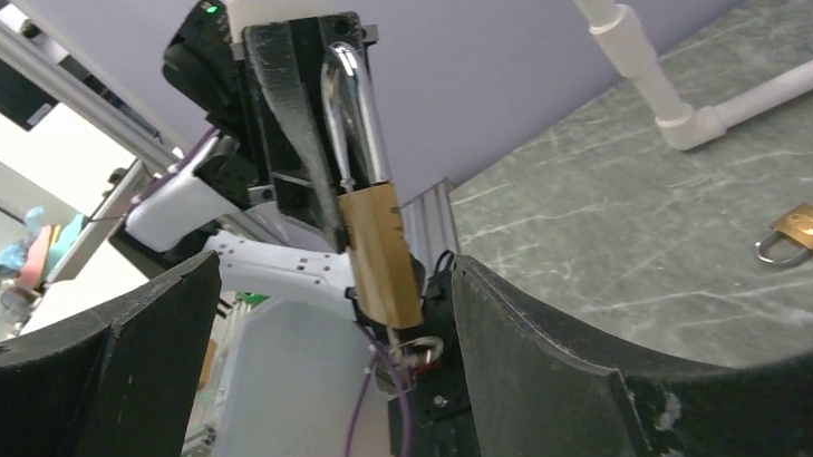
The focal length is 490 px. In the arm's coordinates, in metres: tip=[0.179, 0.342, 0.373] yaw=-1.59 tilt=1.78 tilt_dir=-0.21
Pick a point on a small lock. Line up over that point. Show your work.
Small lock: at (794, 227)
Going straight down, the gripper lands at: (412, 330)
Error right in the image ≈ 0.183 m
Error up in the image ≈ 0.200 m
Image right, in the arm's axes = (cos(yaw), sin(yaw)) = (cos(-1.59), sin(-1.59)) = (-0.019, -1.000)
Image up, in the arm's axes = (-sin(yaw), cos(yaw)) = (1.000, -0.019)
Move = error right × image right + error up × image up = 0.183 × (-0.019, -1.000) + 0.200 × (1.000, -0.019) = (0.197, -0.187) m
Target = tip + move = (0.179, 0.342) + (0.197, -0.187) = (0.376, 0.155) m
Distance to move = √(0.197² + (-0.187)²) = 0.272 m
Lined up to begin with (within 0.02 m)? 0.272 ≥ 0.02, so no
